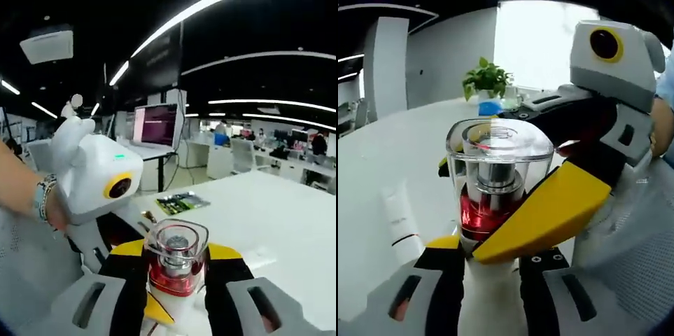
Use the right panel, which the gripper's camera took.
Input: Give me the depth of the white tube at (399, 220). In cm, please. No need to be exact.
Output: About 15 cm from the camera.
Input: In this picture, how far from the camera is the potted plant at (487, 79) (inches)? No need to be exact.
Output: Depth: 35 in.
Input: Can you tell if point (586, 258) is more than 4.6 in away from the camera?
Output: Yep
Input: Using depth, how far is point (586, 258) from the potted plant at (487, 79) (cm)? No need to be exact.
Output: About 107 cm.
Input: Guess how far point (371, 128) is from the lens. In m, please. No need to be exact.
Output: About 0.56 m.
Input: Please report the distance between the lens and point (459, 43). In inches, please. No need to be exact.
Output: Somewhere near 79 in.
